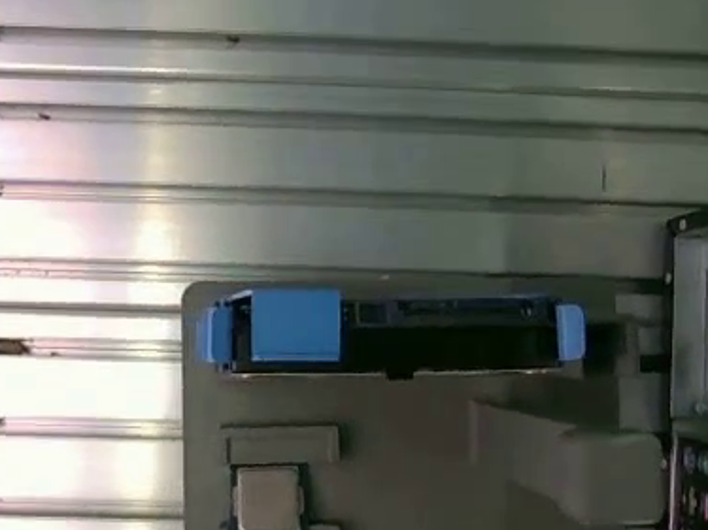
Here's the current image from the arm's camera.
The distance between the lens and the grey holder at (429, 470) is 37.2 cm.
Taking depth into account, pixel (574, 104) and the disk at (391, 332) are 23.4 cm apart.
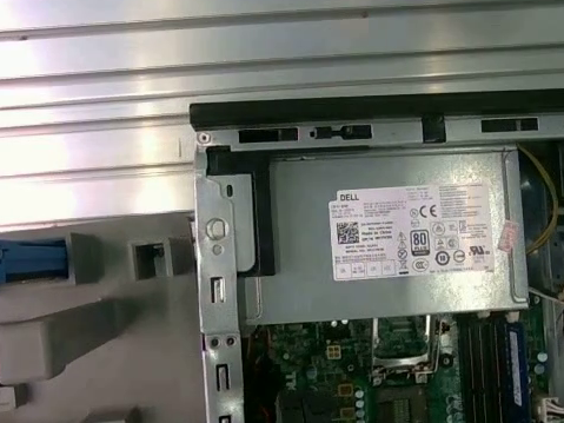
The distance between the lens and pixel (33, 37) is 38.6 cm.
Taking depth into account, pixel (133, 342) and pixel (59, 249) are 9.5 cm apart.
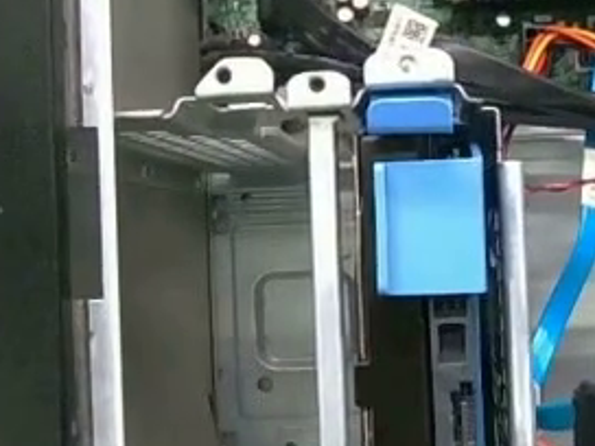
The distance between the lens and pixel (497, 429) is 17.7 cm.
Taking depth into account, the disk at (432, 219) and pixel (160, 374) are 12.4 cm apart.
